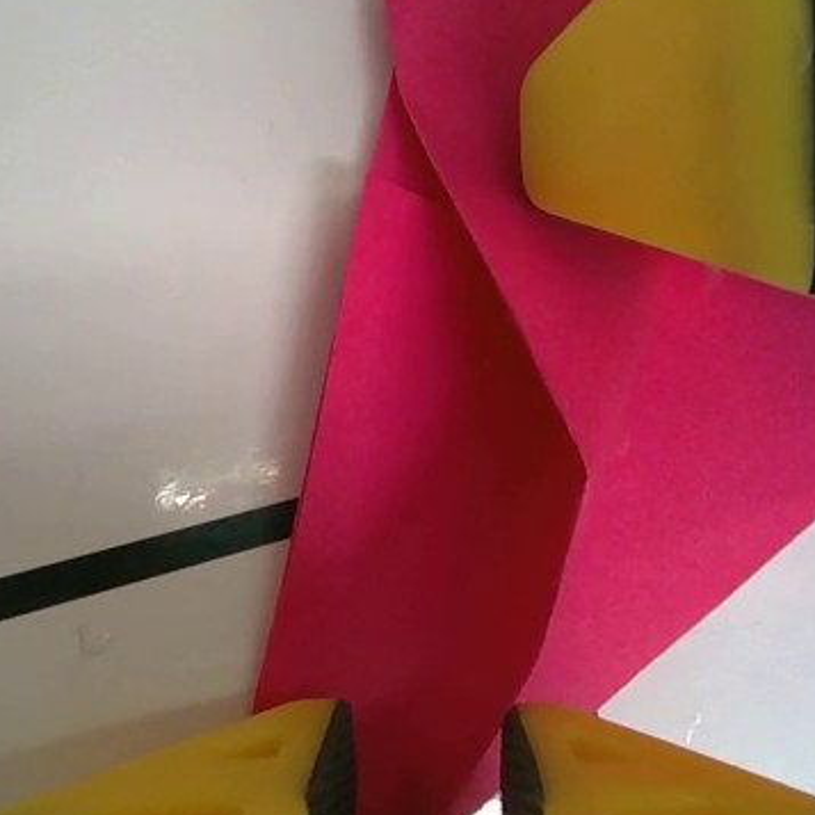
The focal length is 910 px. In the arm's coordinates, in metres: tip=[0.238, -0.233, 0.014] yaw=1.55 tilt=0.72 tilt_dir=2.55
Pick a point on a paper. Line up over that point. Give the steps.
Paper: pixel (603, 432)
Spot straight below the gripper: (413, 734)
Gap right in the picture ≈ 0.024 m
Gap up in the picture ≈ 0.034 m
Picture right, in the arm's axes = (cos(yaw), sin(yaw)) = (cos(1.55), sin(1.55)) = (0.021, 1.000)
Picture up, in the arm's axes = (-sin(yaw), cos(yaw)) = (-1.000, 0.021)
Move = gap right × picture right + gap up × picture up = 0.024 × (0.021, 1.000) + 0.034 × (-1.000, 0.021) = (-0.033, 0.025) m
Target = tip + move = (0.238, -0.233) + (-0.033, 0.025) = (0.205, -0.208) m
Length of the move = √((-0.033)² + 0.025²) = 0.041 m
Lined up before moving (within 0.02 m)? 0.041 ≥ 0.02, so no
